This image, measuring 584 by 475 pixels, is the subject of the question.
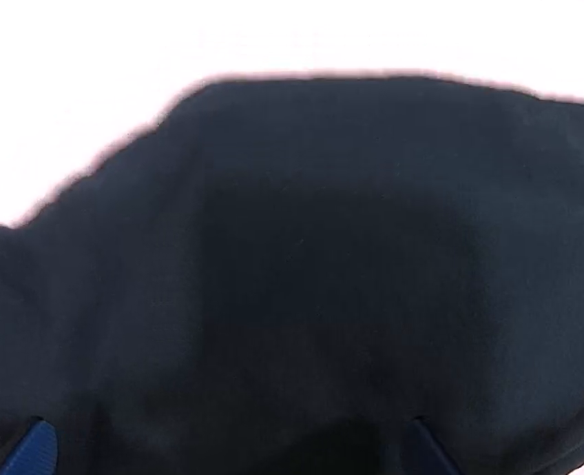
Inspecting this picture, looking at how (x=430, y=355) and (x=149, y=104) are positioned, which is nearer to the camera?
(x=430, y=355)

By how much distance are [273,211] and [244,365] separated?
0.163ft

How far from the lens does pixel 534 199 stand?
16.2 cm

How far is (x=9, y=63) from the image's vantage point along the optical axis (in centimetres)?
22.0

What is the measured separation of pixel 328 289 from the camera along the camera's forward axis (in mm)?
133

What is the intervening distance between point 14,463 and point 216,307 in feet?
0.244

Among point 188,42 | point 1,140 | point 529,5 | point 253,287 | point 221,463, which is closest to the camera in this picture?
point 221,463

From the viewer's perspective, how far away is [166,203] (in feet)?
0.451

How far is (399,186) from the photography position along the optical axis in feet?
0.488

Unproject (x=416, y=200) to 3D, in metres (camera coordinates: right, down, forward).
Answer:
(0.045, -0.014, 0.148)

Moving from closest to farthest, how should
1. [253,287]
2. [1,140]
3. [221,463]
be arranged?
[221,463] < [253,287] < [1,140]

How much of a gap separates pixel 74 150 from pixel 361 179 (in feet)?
0.446

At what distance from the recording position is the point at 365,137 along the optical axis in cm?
15.5

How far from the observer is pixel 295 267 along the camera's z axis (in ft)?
0.440

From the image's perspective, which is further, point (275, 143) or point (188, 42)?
point (188, 42)

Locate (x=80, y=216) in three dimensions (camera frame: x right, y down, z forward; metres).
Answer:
(-0.072, -0.009, 0.135)

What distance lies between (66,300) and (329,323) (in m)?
0.086

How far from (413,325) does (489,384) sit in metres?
0.035

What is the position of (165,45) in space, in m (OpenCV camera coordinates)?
(-0.068, -0.113, 0.221)

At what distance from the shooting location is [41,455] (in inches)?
3.32

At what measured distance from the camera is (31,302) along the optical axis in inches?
4.81

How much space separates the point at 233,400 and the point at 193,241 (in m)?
0.051
